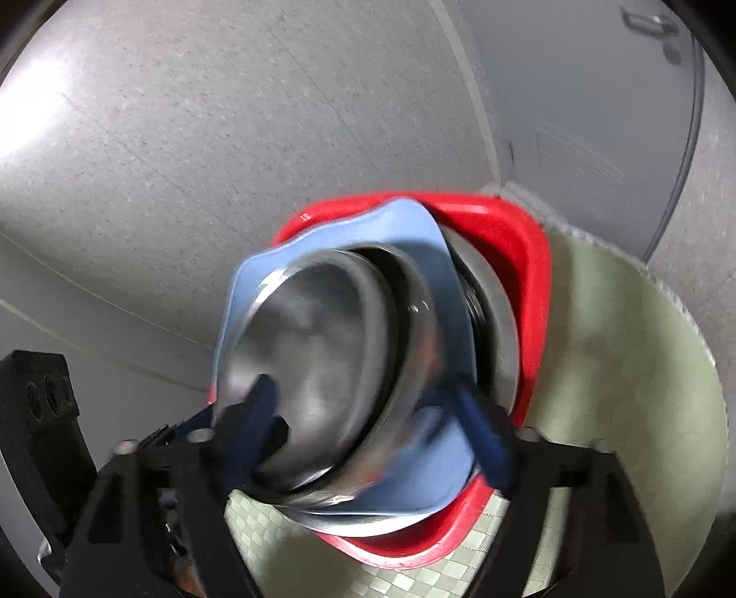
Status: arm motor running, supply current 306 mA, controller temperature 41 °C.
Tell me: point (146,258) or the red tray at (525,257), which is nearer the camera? The red tray at (525,257)
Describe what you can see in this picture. A pile of containers sits on a round, pale green surface, with shiny metal bowls on top of a light blue tray, and a metal dish and a red tray underneath. The black gripper has its two blue-tipped fingers spread apart over the pile. Behind it are a speckled grey floor and a grey door with a metal handle.
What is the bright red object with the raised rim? A red tray
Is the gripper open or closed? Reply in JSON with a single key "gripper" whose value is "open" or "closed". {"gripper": "open"}
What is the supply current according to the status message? 306 mA
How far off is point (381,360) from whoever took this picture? Around 10.9 cm
